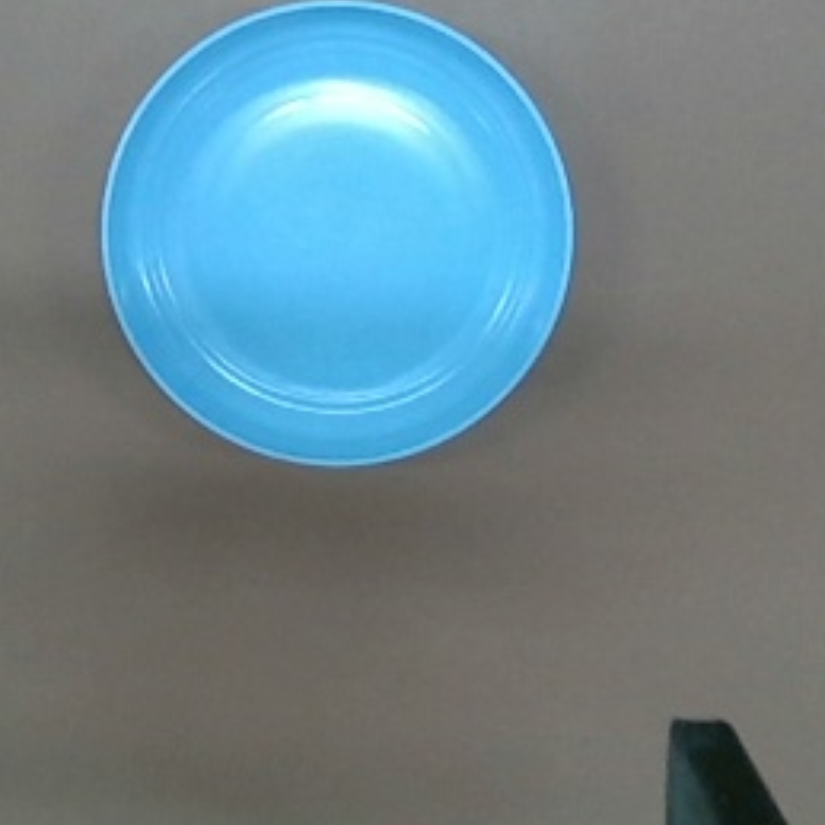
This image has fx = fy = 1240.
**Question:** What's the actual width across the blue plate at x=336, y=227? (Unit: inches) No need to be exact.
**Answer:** That'd be about 8 inches.

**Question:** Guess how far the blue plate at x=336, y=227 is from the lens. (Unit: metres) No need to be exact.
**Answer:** Maybe 0.54 metres.

